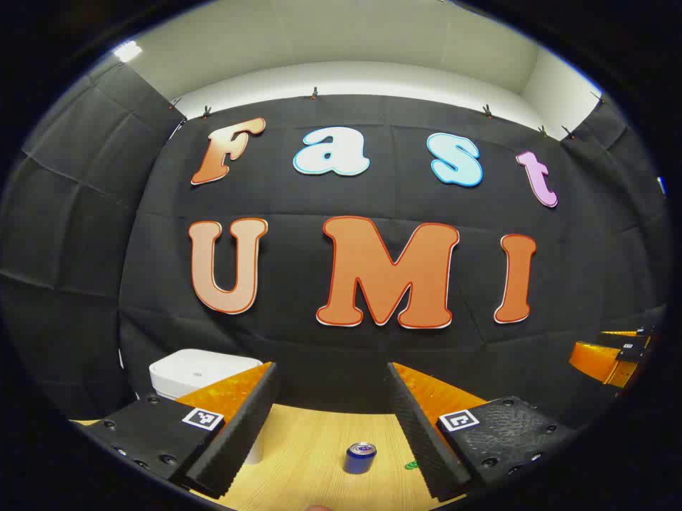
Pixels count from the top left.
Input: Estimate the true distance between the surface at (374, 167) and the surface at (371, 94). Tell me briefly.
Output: It's about 17.8 inches.
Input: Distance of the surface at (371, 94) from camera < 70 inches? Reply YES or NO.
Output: YES
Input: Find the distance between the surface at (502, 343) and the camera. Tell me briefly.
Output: 20.9 inches from the camera.
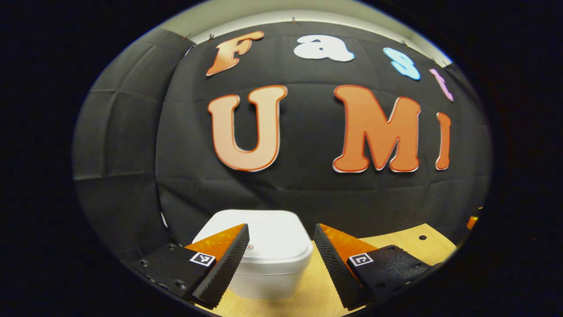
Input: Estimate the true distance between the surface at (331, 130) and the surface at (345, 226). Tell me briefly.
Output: It's about 16.6 inches.
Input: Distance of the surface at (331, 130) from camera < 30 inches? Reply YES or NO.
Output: YES
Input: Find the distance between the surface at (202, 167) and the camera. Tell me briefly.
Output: 21.6 inches from the camera.
